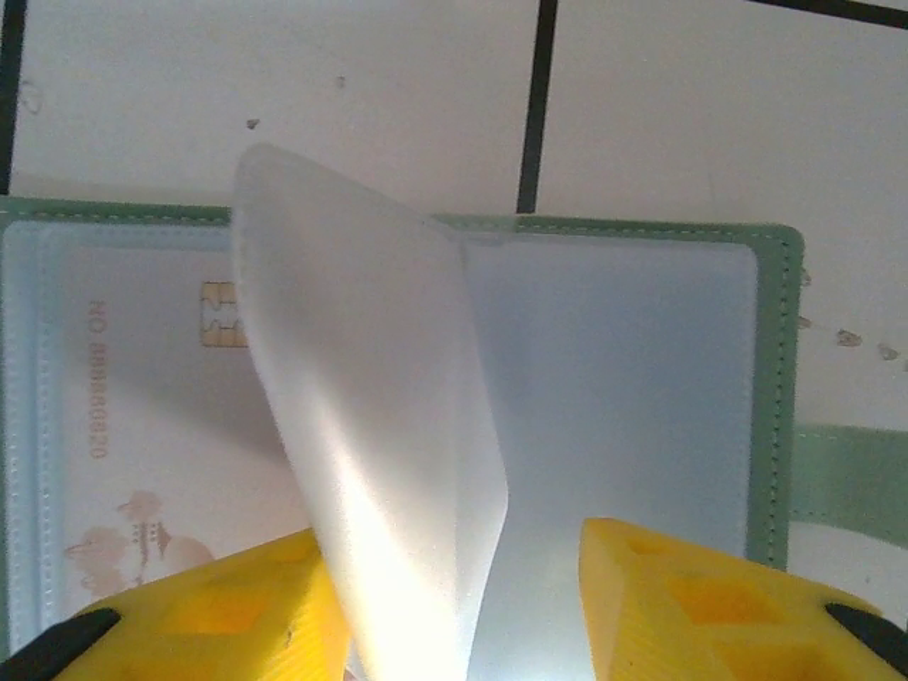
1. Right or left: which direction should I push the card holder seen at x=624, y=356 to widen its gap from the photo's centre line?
right
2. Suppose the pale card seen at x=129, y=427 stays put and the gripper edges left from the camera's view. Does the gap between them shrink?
yes
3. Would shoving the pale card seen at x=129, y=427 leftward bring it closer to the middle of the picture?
no
